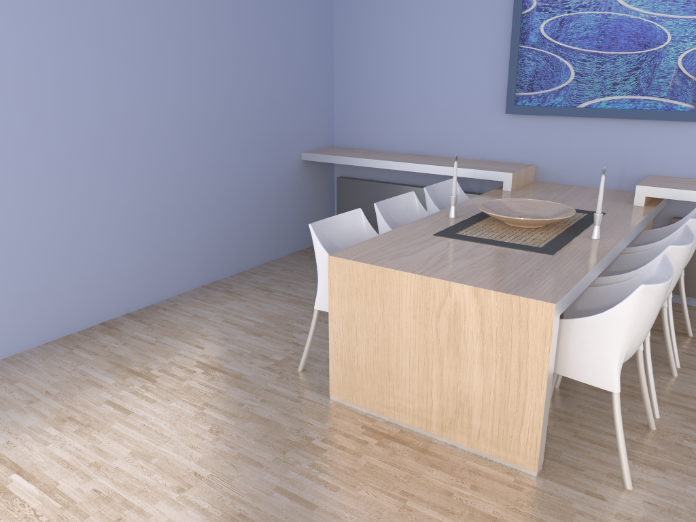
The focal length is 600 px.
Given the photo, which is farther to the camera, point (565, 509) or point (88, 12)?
point (88, 12)

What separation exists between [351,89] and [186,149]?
170cm

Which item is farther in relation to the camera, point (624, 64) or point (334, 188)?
point (334, 188)

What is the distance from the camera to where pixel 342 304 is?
2.69 meters

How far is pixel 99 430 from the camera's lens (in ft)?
8.63

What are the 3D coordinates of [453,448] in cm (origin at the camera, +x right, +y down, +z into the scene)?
(44, 78, 251)

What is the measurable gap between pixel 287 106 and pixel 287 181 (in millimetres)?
600

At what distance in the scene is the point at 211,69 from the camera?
4101 millimetres

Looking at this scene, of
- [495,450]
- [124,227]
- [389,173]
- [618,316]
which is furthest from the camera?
[389,173]

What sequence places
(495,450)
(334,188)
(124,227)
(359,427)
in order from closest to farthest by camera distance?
(495,450)
(359,427)
(124,227)
(334,188)

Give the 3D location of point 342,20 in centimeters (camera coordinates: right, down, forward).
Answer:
(-4, -200, 501)

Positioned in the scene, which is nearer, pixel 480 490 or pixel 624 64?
pixel 480 490

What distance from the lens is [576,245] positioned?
2806mm

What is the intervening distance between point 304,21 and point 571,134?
224cm

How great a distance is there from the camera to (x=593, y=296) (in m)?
2.62

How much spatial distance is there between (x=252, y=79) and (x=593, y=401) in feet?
10.3

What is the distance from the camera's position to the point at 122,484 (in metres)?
2.29

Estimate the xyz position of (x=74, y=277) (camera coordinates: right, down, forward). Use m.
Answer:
(-1.61, 0.10, 3.55)

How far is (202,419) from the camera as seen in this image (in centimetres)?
271

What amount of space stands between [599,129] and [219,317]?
9.24ft

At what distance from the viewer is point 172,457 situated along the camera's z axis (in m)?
2.45

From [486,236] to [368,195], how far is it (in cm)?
236

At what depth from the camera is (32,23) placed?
10.2 feet
